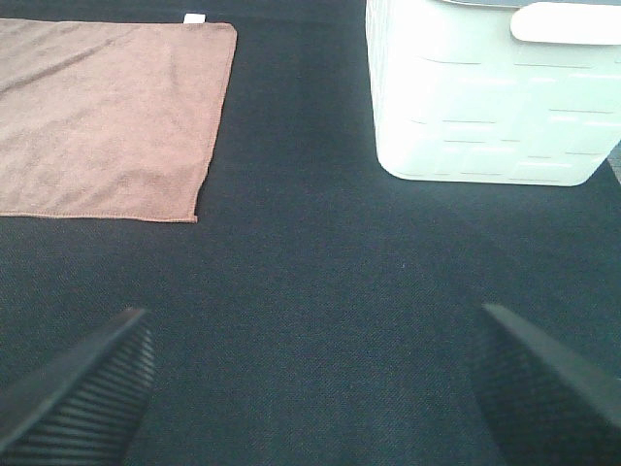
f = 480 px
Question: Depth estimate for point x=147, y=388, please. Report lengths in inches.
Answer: About 5.0 in.

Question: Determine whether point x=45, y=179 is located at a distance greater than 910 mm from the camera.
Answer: Nope.

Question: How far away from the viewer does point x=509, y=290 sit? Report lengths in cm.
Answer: About 36.6 cm.

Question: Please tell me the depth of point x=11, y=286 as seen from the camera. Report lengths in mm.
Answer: About 365 mm.

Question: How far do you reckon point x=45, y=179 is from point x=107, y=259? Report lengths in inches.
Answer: About 4.5 in.

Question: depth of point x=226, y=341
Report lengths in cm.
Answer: About 34.1 cm.

